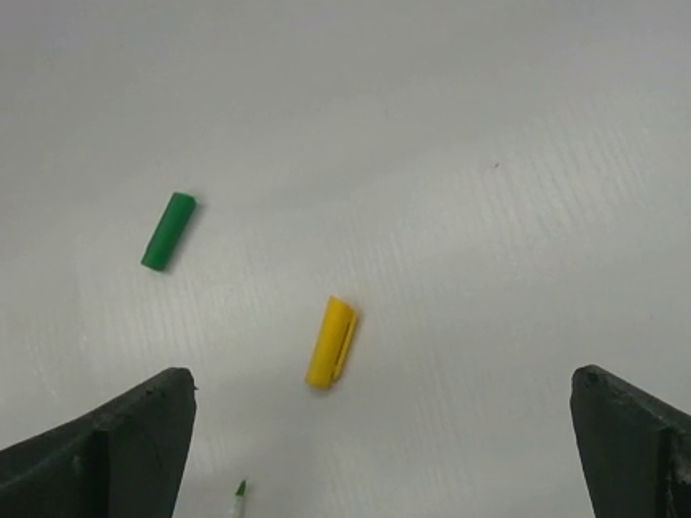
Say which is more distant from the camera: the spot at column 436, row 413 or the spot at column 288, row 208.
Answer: spot at column 288, row 208
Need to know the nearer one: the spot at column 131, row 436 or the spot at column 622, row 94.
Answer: spot at column 131, row 436
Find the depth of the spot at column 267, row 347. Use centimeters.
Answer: 30.5
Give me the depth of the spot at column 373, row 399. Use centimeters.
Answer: 28.3
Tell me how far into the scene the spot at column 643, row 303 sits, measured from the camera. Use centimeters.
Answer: 26.0
